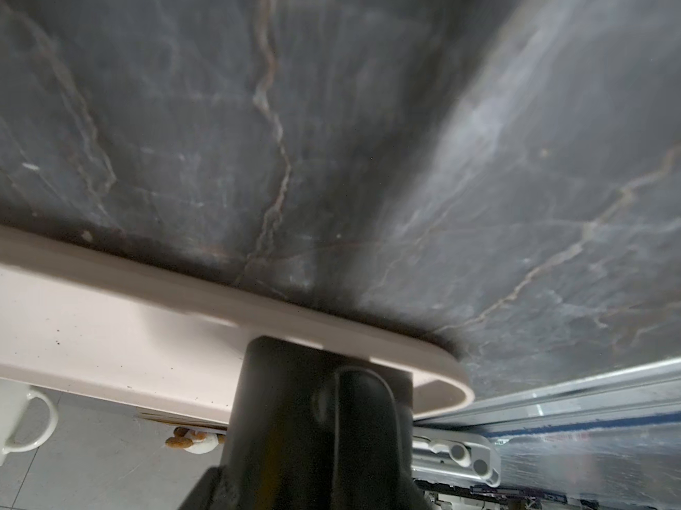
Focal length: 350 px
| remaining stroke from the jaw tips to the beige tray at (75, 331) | 3.8 inches |
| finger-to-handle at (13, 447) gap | 14.9 inches |
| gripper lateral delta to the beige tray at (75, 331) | Left by 5.0 inches |
